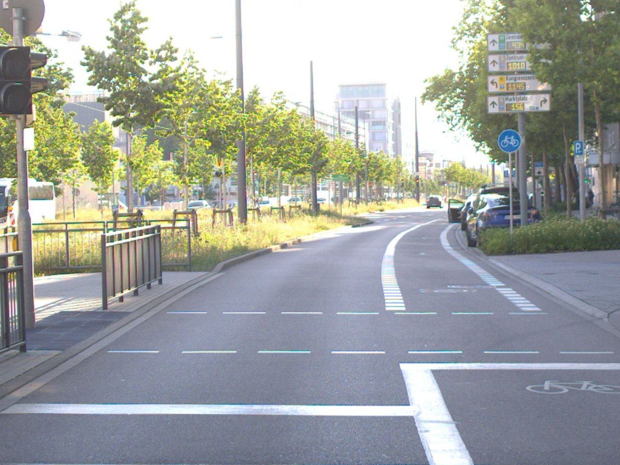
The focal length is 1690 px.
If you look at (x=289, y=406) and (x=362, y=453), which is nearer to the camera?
(x=362, y=453)

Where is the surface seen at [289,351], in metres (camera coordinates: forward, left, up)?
(15.93, 0.19, -1.11)

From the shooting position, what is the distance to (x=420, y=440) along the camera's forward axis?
1040cm

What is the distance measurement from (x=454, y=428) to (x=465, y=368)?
358 cm

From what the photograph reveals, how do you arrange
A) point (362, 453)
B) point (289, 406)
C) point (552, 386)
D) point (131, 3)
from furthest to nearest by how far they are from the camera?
point (131, 3)
point (552, 386)
point (289, 406)
point (362, 453)

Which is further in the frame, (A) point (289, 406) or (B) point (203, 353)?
(B) point (203, 353)

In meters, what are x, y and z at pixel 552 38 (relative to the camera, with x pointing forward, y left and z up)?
(46.56, -6.69, 5.32)

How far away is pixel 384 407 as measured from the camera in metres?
11.9

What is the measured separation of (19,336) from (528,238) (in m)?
29.3

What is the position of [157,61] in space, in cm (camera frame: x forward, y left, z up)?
(3458, 313, 346)

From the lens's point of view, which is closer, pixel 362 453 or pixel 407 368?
pixel 362 453

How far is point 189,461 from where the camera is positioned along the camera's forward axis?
377 inches

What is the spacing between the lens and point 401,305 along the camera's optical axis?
2221 centimetres

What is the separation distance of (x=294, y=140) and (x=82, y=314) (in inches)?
2185

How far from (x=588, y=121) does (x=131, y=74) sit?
22.8m

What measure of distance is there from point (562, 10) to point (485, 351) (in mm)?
29942

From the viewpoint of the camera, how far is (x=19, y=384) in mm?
13228

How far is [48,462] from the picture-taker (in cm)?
944

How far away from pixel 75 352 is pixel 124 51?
18.5 meters

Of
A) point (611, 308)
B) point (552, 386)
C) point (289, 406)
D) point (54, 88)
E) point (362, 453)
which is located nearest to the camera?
point (362, 453)

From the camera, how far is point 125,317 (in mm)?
19623

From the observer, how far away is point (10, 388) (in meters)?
12.9

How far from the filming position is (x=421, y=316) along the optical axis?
20.3 metres
